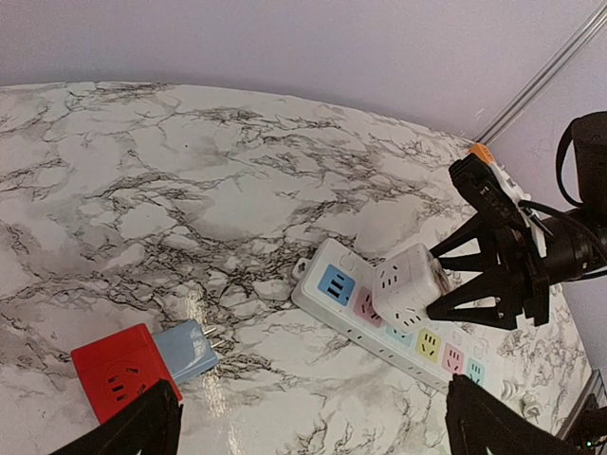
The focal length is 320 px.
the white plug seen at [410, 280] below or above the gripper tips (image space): above
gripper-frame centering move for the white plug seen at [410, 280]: 81 mm right and 53 mm down
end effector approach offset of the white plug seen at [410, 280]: 152 mm
